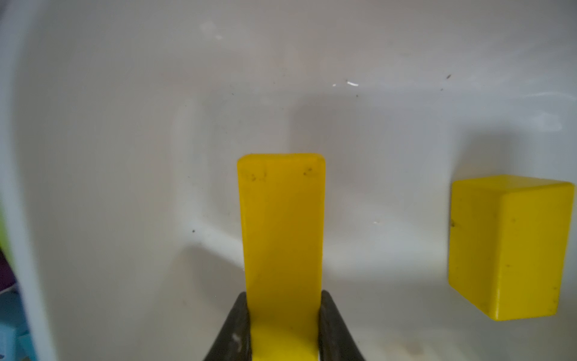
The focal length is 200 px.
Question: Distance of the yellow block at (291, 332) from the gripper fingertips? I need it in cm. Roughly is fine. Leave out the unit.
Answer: 2

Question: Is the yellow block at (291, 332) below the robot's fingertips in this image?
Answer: yes

